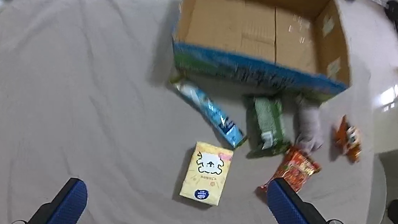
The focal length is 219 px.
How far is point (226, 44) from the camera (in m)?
0.419
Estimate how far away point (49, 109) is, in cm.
38.8
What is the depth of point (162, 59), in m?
0.415
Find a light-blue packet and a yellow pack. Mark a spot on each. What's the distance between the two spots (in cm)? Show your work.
Light-blue packet: pixel (210, 115), depth ≈ 37.9 cm
Yellow pack: pixel (206, 176), depth ≈ 34.8 cm
Difference in the image plane ≈ 10.1 cm
Depth difference = 37.9 − 34.8 = 3.1 cm
Straight-line distance = √(difference in the image plane² + depth difference²) = √(10.1² + 3.1²) = 10.6 cm
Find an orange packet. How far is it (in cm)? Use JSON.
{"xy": [347, 138], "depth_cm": 35.6}
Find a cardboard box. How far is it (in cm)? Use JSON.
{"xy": [259, 30], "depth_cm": 42.9}
